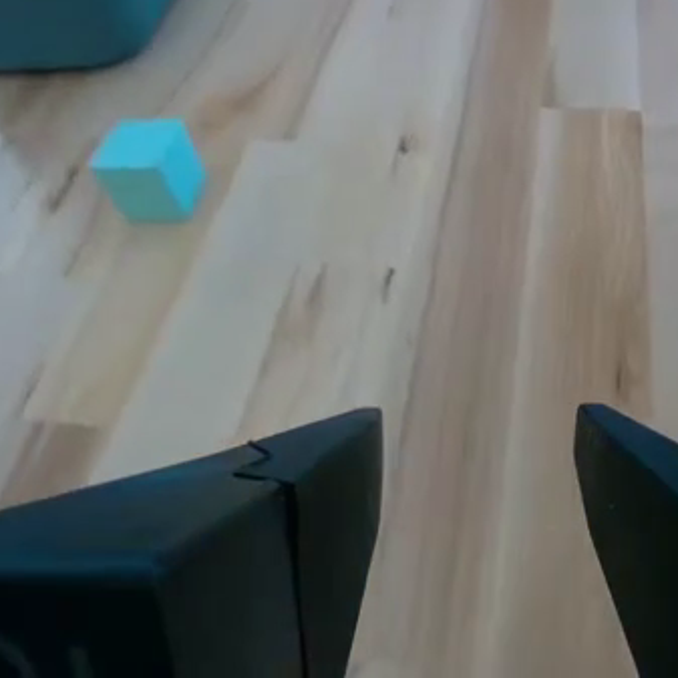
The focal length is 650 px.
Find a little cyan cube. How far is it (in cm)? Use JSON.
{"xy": [149, 167], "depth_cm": 25.3}
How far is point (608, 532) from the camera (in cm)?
9.0
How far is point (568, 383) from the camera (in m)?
0.213
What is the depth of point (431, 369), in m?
0.222
